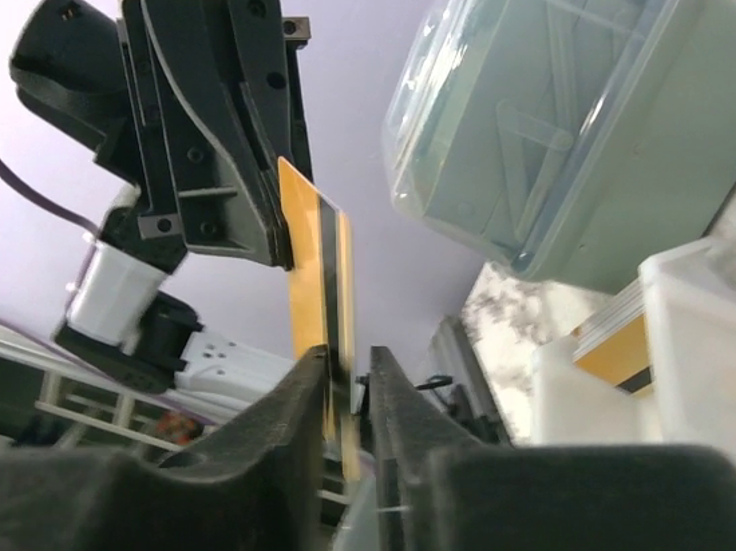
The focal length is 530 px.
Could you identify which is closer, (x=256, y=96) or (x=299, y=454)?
(x=299, y=454)

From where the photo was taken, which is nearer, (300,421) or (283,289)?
(300,421)

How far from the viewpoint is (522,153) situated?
0.34 m

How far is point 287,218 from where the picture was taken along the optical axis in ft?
0.53

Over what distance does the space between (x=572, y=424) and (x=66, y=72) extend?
14.10 inches

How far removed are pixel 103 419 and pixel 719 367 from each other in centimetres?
288.5

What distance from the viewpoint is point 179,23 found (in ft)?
0.66

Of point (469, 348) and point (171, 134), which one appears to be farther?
point (469, 348)

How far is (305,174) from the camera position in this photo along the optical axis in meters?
0.24

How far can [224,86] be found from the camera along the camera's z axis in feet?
0.65

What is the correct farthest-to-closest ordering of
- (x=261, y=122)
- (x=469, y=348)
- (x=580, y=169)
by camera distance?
(x=469, y=348) → (x=580, y=169) → (x=261, y=122)

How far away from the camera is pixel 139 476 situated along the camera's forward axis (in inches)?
1.45

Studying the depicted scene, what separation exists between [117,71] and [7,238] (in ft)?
2.15

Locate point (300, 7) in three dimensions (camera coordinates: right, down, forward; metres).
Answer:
(-0.092, -0.366, 0.720)

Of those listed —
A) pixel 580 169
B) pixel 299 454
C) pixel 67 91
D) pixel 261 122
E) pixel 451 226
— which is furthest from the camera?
pixel 451 226

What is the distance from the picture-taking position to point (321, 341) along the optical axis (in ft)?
0.49

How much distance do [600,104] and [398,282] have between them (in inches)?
22.26

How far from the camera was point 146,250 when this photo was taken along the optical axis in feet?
1.21

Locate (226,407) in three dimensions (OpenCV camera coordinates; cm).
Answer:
(-14.9, 13.9, 54.9)

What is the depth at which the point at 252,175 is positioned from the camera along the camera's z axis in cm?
17.4

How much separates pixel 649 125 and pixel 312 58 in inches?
21.05

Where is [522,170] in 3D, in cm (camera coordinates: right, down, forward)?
(10.1, -6.9, 34.4)

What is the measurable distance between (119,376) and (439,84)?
407 millimetres
